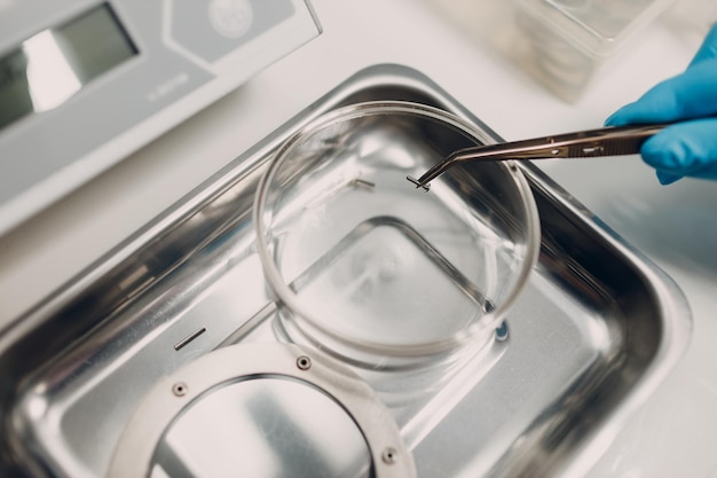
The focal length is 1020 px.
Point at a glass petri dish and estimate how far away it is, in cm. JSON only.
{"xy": [393, 234], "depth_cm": 37.9}
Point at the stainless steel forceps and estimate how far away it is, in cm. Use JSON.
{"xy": [552, 147], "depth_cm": 32.4}
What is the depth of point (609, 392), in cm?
34.9
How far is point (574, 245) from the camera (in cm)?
36.8
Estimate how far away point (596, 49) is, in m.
0.36
